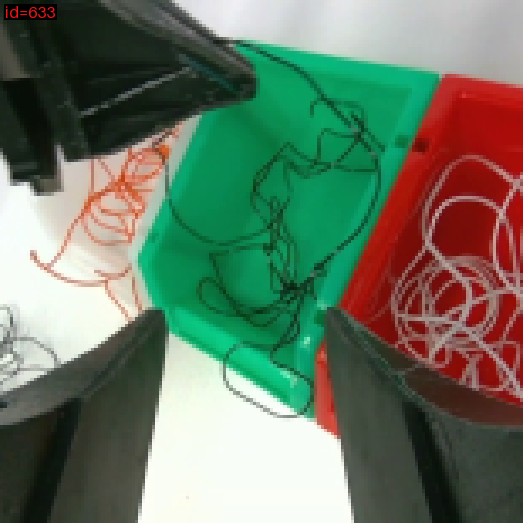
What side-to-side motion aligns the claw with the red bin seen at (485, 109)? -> right: 0.11 m
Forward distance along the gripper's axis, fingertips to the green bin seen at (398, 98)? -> 0.12 m
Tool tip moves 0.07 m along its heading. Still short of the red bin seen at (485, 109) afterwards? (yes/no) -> yes
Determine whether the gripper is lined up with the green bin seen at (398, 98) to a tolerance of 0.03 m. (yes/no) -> no
